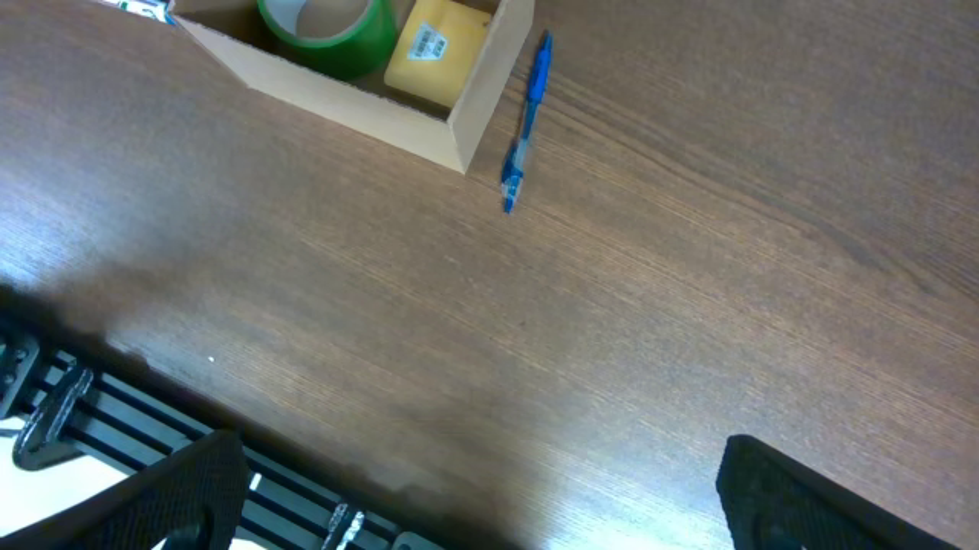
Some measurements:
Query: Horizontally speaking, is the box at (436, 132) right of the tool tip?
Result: no
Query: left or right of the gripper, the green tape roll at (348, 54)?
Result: left
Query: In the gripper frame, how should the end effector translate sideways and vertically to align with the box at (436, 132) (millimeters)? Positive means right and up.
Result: (-32, 23)
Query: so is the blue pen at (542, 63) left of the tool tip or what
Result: no
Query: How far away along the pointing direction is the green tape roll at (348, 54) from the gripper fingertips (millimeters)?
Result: 326
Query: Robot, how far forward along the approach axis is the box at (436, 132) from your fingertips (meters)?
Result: 0.248
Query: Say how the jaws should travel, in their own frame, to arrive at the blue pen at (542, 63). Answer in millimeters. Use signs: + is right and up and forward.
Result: (42, 60, 346)
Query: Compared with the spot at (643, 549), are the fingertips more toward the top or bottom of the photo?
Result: top
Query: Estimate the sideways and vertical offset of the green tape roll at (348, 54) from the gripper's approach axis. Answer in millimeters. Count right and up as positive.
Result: (-103, 67)
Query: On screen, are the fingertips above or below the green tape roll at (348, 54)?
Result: below
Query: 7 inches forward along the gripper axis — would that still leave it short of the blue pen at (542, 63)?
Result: yes
